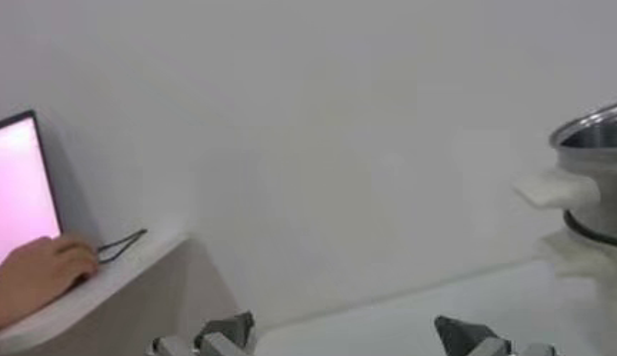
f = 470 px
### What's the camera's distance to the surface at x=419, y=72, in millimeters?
673 mm

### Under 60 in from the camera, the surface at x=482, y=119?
yep

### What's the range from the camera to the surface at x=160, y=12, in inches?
28.3 in

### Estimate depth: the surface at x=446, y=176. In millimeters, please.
692 mm

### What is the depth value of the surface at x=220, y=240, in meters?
0.770 m

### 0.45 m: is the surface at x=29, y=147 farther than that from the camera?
yep

